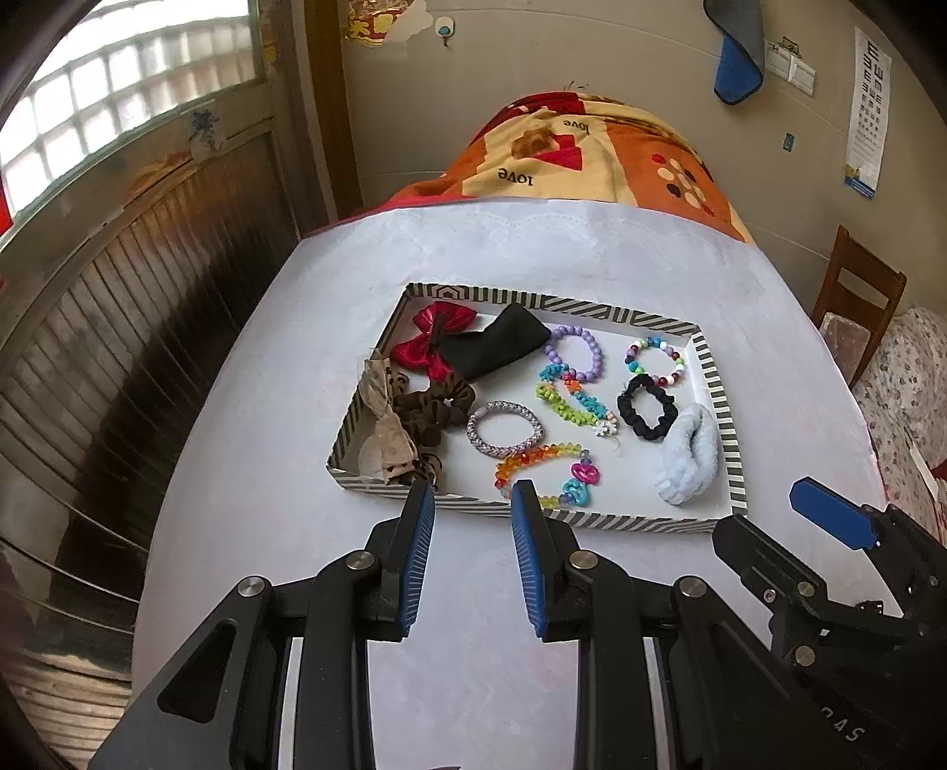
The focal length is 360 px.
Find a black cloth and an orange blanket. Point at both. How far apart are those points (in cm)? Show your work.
Black cloth: pixel (495, 347), depth: about 31.8 cm
Orange blanket: pixel (592, 160), depth: about 47.0 cm
Gap in the image plane: about 37.5 cm
Depth gap = 47.0 - 31.8 = 15.2 cm
Straight-line distance = sqrt(gap in the image plane^2 + depth gap^2) = sqrt(37.5^2 + 15.2^2) = 40.5 cm
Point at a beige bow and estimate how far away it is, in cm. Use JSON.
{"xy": [382, 427], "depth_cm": 26.3}
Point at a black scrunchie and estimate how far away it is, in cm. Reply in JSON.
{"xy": [647, 407], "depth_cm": 32.2}
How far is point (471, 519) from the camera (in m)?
0.261
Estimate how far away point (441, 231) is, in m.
0.444
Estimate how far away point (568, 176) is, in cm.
46.5
